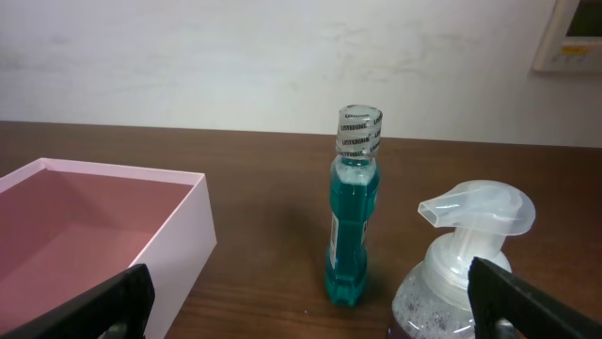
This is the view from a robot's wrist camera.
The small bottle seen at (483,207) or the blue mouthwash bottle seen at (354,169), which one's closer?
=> small bottle
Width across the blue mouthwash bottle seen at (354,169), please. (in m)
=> 0.031
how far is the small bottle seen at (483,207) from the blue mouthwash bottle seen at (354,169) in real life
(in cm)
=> 9.2
